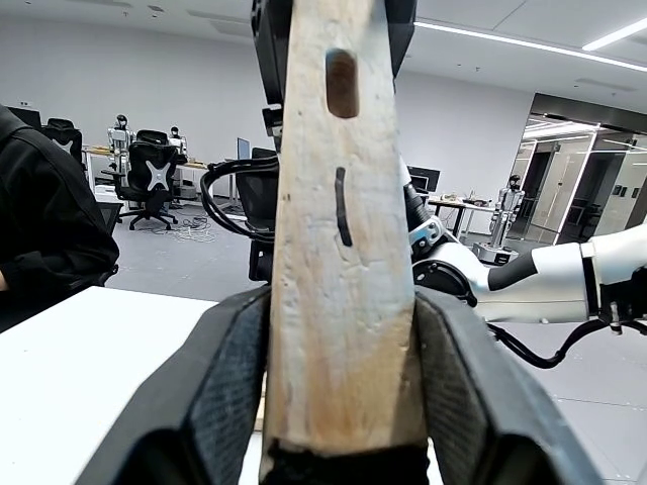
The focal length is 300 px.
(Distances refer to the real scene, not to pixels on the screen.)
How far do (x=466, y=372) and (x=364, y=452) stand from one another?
0.105 ft

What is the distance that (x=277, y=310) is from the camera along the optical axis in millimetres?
78

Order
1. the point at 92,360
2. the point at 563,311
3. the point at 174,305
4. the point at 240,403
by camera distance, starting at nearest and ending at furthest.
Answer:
the point at 240,403, the point at 563,311, the point at 92,360, the point at 174,305

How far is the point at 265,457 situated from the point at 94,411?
43.2 cm

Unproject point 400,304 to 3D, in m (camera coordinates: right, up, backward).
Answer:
(0.018, -0.010, -0.080)

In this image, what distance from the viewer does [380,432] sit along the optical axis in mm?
73

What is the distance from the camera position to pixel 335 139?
89mm

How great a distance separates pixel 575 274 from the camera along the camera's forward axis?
0.290 metres

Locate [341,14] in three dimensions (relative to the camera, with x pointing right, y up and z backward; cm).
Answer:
(0.3, 8.0, -9.8)

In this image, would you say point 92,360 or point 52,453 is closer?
point 52,453

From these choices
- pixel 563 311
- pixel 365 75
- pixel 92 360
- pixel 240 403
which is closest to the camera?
pixel 240 403

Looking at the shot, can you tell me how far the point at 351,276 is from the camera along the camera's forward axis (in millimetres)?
81

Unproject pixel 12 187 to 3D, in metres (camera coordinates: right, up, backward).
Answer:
(-0.744, 0.182, -0.701)

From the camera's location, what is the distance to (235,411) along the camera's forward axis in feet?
0.215

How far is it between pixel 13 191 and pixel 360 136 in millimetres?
982

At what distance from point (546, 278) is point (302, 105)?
0.306 meters

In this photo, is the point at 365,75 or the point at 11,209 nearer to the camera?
the point at 365,75

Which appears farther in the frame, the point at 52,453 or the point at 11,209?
the point at 11,209

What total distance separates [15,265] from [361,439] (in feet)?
3.243

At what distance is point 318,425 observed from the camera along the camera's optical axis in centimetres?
7.2

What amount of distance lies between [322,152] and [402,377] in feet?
0.212

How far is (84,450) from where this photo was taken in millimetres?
328

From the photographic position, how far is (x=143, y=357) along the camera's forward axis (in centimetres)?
48.0
